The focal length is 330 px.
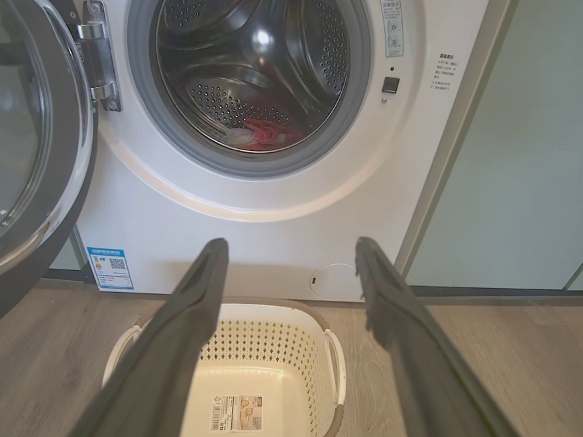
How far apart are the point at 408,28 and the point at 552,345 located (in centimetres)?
76.8

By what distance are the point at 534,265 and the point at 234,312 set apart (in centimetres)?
65.3

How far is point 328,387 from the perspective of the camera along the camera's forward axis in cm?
46.3

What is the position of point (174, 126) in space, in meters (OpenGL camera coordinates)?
(-0.180, 0.143, -0.502)

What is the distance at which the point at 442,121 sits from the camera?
0.487 meters

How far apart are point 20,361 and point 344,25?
0.791 metres

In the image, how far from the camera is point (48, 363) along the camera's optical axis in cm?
59.7

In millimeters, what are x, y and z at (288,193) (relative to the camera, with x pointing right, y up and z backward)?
(-6, 44, -578)

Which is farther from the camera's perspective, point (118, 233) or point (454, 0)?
point (118, 233)

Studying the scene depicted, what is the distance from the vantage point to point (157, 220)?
0.590 metres

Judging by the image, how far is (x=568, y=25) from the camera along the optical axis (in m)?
0.420

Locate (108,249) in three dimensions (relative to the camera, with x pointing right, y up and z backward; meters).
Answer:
(-0.348, -0.059, -0.629)

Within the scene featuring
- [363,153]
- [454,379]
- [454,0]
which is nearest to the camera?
[454,379]

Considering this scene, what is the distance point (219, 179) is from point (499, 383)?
0.670 m

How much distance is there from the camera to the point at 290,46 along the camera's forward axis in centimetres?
44.3

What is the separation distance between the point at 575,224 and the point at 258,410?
0.713m

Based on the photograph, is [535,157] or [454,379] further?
[535,157]

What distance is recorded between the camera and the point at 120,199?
56.2cm

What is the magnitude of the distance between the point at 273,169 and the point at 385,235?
0.812 ft

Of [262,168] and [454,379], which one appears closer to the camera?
[454,379]

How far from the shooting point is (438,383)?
0.061 meters

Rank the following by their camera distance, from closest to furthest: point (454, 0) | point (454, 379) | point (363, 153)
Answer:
point (454, 379), point (454, 0), point (363, 153)

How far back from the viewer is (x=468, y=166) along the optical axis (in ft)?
1.785
